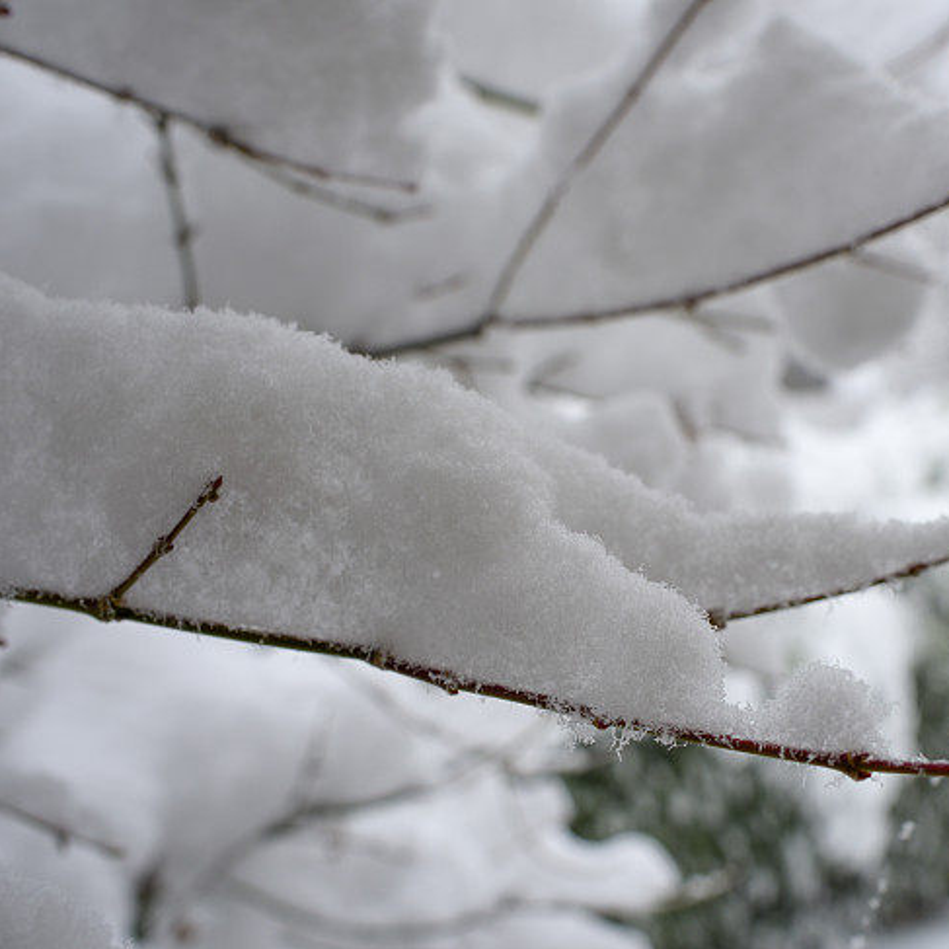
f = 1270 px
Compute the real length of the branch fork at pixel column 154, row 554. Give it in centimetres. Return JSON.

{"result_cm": 3.4}

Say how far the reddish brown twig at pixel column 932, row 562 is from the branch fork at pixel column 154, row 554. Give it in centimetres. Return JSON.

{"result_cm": 14.6}

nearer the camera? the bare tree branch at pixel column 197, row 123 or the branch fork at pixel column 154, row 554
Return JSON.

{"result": "branch fork"}

